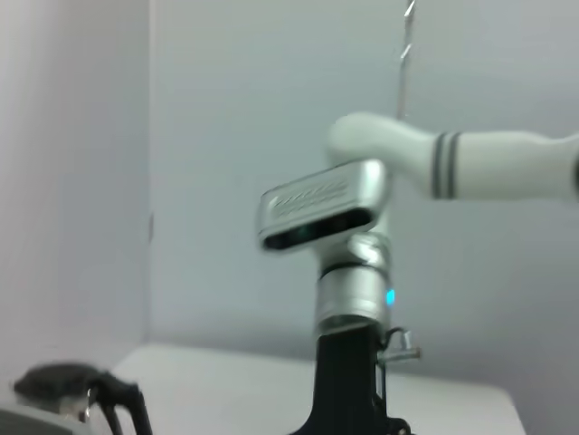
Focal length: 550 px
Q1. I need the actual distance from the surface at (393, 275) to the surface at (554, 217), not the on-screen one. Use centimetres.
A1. 25.5 cm

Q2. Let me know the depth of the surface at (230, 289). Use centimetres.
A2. 93.6 cm

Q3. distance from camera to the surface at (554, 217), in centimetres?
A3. 84.2 cm

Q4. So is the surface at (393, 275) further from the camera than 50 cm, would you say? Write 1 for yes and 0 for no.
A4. 1

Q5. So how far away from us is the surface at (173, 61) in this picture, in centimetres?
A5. 86.7 cm

